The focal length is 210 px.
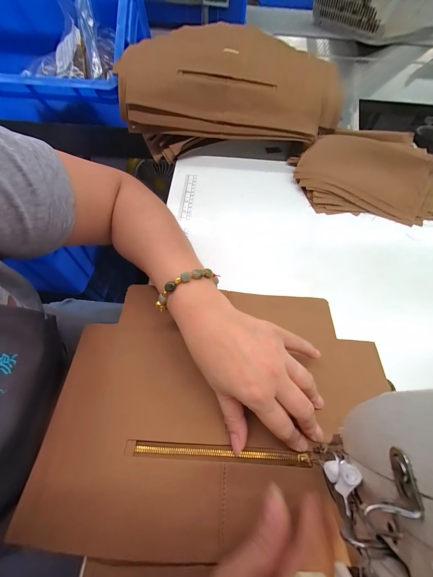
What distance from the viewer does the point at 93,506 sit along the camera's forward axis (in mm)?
171

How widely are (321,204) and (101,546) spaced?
19.24 inches

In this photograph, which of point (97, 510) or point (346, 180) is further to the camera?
point (346, 180)

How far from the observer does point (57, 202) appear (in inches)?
8.17

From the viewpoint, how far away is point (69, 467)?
0.18 metres

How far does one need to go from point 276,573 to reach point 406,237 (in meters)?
0.45

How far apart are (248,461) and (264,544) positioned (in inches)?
2.30

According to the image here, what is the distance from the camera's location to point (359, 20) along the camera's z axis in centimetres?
58.5

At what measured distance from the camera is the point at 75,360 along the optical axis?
240 millimetres

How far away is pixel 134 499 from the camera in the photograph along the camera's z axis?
0.18 meters

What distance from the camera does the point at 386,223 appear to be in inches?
14.12

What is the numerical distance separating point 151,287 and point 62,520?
0.726ft

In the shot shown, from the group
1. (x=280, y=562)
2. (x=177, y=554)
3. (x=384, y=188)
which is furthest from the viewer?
(x=384, y=188)

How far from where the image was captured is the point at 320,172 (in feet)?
1.25

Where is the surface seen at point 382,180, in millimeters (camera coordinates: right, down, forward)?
(287, -188, 362)

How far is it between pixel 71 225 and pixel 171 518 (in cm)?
28.8

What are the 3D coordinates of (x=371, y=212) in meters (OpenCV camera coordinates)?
(0.268, -0.131, 0.362)

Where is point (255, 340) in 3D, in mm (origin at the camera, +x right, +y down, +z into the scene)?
(36, 48, 192)

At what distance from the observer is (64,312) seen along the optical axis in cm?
38.9

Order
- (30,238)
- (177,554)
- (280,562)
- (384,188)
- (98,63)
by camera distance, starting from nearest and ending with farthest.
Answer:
(280,562) < (177,554) < (30,238) < (384,188) < (98,63)

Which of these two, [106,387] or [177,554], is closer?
[177,554]

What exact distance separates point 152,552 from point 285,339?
0.654ft
